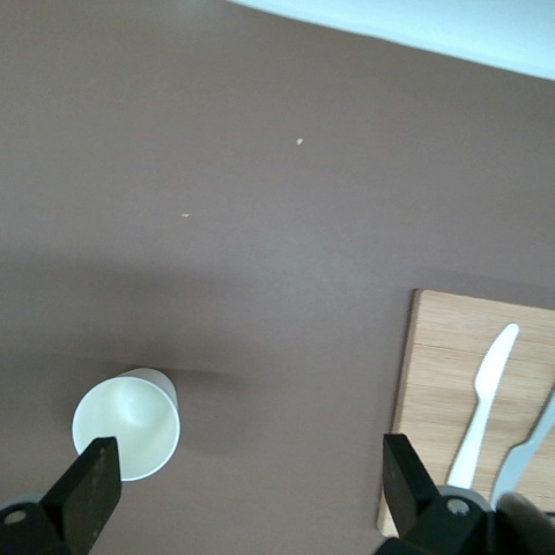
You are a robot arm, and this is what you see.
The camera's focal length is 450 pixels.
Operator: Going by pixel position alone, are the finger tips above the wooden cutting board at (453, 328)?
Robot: No.
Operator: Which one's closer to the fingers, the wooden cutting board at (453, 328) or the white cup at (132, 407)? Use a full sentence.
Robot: Of the wooden cutting board at (453, 328) and the white cup at (132, 407), the one with less distance to the fingertips is the white cup.
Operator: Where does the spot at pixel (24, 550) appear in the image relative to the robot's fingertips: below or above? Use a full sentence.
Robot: The spot at pixel (24, 550) appears below the robot's fingertips in the image.
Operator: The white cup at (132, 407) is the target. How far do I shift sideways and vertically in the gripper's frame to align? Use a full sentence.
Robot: Aligning the claw with the white cup at (132, 407) in gripper coordinates takes 12.0 cm to the left and 8.2 cm down.
